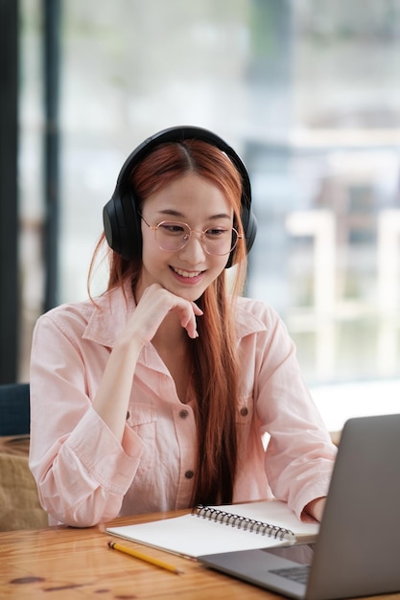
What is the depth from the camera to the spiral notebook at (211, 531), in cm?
199.0
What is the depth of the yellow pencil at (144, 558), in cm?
188.0
